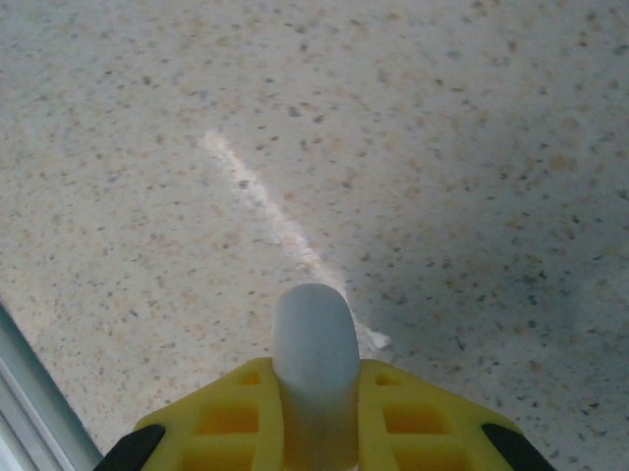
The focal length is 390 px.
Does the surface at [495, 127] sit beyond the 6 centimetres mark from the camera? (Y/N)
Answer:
Y
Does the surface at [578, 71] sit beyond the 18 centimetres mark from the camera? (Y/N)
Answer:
N
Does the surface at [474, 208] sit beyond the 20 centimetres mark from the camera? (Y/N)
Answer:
N
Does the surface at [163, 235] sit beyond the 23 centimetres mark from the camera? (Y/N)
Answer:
N
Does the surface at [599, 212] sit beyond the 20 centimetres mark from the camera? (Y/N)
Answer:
N
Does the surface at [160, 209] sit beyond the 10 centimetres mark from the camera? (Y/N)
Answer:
Y
